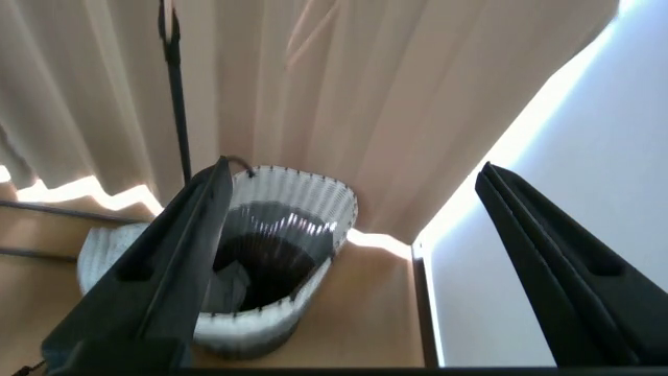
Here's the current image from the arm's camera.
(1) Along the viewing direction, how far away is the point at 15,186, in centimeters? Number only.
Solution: 112.5
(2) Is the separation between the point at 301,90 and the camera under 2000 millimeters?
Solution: Yes
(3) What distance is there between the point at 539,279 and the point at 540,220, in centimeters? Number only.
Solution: 2.7
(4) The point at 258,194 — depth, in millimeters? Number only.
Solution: 955
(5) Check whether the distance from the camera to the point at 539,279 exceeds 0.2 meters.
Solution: No
